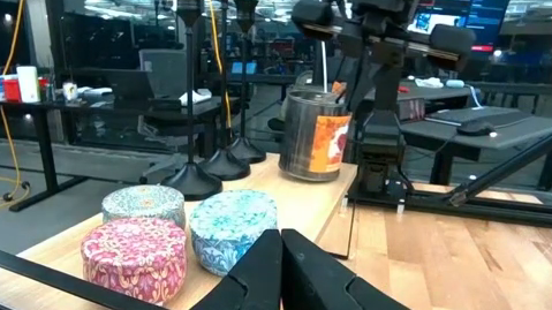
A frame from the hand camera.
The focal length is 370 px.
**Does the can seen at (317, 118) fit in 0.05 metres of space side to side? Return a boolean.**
false

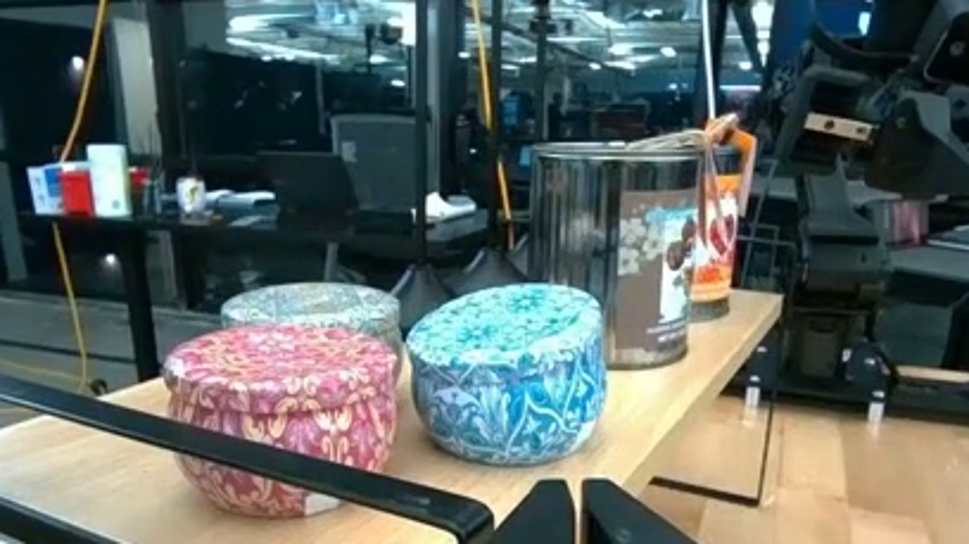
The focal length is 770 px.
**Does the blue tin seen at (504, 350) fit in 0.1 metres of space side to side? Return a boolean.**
true

